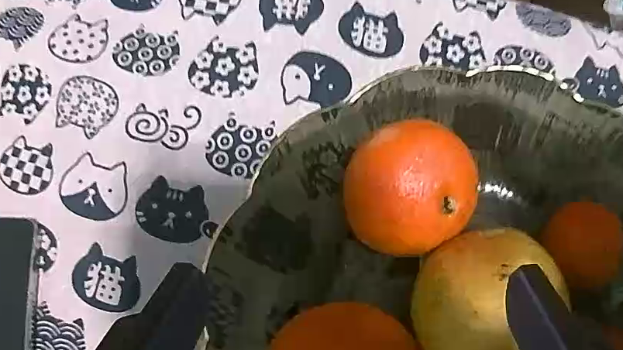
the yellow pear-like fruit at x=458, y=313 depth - 0.16 m
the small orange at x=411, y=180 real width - 0.06 m
